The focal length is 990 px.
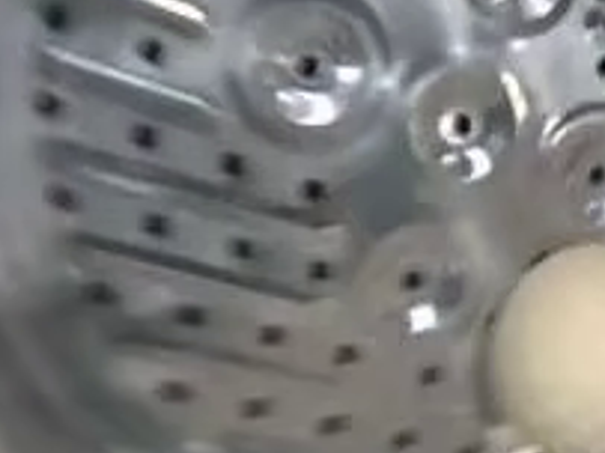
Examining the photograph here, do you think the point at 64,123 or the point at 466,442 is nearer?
the point at 64,123

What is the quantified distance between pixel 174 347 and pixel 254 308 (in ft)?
0.083

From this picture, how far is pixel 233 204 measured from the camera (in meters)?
0.301

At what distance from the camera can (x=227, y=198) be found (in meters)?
0.301

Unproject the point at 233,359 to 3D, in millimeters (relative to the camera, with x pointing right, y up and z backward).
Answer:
(-19, -40, -309)

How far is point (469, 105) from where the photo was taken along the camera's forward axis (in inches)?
12.15

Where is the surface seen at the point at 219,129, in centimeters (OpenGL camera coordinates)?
(-2.2, 2.7, -29.8)

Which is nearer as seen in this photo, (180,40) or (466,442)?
(180,40)

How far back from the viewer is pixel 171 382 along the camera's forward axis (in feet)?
1.004

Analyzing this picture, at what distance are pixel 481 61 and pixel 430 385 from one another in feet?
0.349

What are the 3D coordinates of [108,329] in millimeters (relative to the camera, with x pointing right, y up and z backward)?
(-53, -30, -299)

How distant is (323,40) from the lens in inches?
11.77

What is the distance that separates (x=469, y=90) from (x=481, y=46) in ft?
0.047

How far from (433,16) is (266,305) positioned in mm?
101

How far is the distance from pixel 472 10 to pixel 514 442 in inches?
5.60

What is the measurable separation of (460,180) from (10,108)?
0.417 feet

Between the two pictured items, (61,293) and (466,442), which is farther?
(466,442)

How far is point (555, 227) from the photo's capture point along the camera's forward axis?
319 millimetres

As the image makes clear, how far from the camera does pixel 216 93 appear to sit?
0.971ft

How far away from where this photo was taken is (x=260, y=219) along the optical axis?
0.995 ft

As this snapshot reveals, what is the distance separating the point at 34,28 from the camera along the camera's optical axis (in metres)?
0.282
